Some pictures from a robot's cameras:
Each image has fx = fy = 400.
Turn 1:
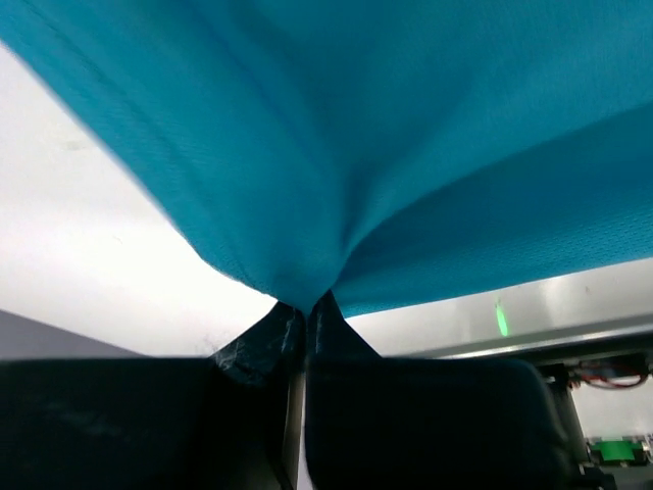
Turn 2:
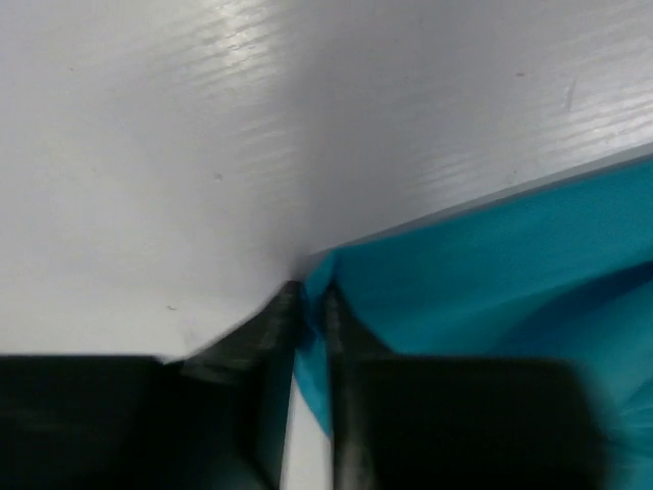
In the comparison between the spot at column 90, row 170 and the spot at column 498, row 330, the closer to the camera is the spot at column 90, row 170.
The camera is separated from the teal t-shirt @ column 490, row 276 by 13.4 cm.
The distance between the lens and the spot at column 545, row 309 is 14.0 cm.
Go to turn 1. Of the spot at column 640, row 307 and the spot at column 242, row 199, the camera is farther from the spot at column 640, row 307.
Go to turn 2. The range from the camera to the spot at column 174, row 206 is 13.2 cm.
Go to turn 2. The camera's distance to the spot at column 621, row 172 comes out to 11.5 cm.
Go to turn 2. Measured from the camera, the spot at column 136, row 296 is 15.7 cm away.
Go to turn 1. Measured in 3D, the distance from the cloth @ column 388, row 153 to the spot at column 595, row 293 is 15.7 cm.
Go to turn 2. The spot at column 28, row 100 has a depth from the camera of 11.4 cm.
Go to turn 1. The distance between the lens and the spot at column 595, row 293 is 20.7 cm.
